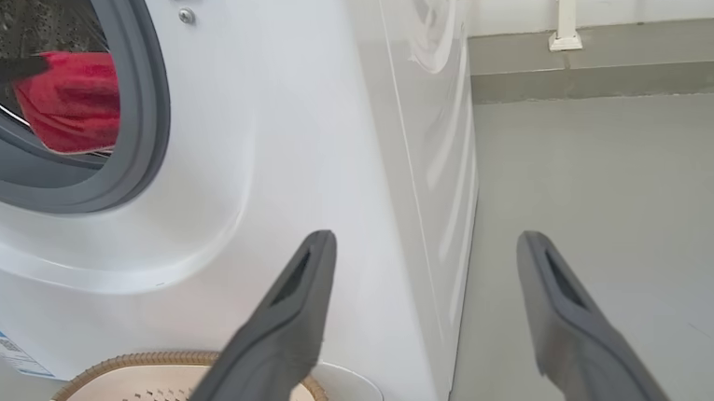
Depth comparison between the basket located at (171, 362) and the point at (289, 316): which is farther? basket located at (171, 362)
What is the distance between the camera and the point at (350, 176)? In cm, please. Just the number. 28.9
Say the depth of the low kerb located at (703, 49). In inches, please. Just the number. 35.8
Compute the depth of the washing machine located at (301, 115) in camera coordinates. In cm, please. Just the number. 27.1
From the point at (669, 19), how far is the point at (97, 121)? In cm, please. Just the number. 125.3
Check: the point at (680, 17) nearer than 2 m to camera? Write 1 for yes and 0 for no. 1
